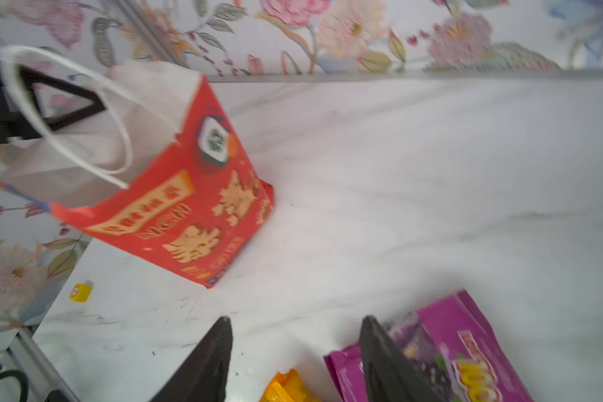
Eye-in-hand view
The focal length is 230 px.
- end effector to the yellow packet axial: 0.07 m.
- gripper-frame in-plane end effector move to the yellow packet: 0.01 m to the left, 0.21 m down.
